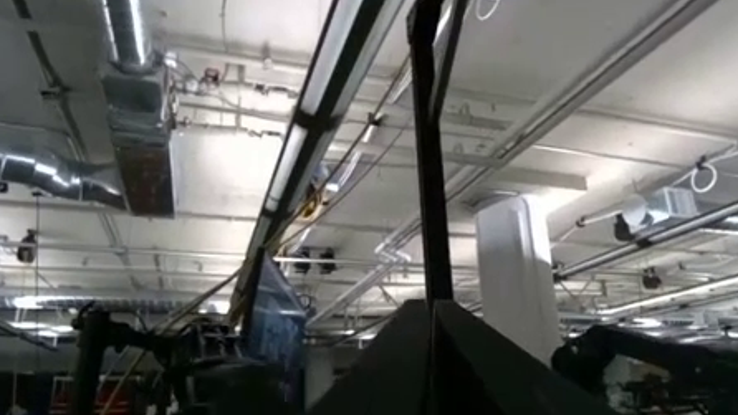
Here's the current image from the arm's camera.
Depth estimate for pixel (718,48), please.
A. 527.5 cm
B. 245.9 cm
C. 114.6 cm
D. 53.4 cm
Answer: B
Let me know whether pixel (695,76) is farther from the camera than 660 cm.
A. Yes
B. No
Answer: B
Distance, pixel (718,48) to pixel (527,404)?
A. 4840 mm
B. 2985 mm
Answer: B
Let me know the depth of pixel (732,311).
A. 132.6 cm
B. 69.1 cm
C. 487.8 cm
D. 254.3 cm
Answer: C
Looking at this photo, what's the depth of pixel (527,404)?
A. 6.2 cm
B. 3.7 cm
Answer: A
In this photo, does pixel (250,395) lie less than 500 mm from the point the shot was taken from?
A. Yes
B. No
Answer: A
